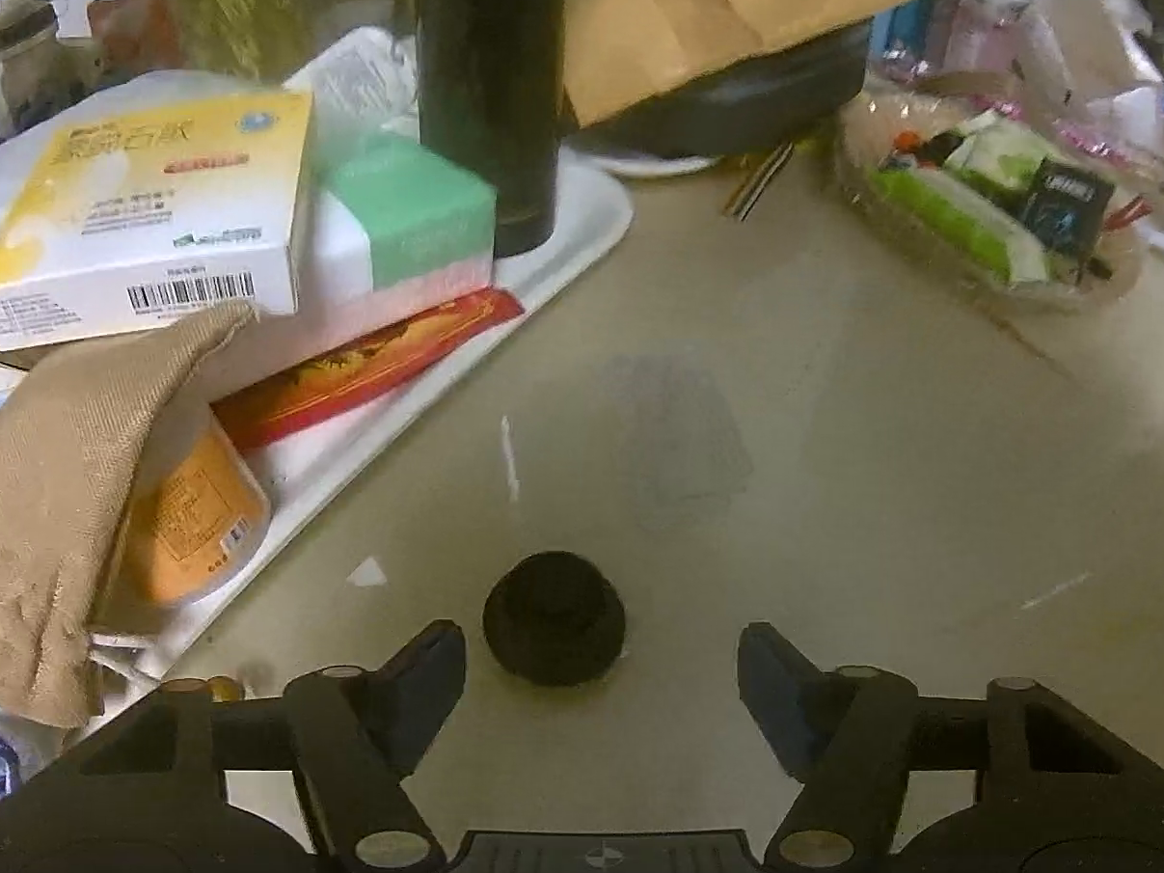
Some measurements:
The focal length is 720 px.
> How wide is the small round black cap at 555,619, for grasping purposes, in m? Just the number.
0.039
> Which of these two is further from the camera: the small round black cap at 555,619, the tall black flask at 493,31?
tall black flask
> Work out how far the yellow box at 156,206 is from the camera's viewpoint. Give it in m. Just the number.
0.181
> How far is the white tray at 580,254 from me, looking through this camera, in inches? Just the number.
12.0
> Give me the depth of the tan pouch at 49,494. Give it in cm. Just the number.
14.0
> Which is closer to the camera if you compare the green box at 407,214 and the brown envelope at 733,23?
green box
